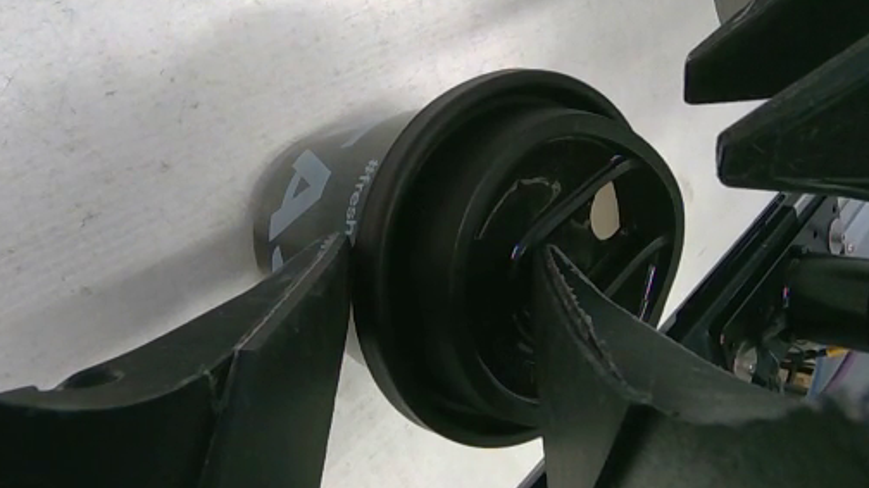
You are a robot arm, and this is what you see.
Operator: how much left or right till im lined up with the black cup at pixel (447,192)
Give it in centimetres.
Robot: Right by 0.2 centimetres
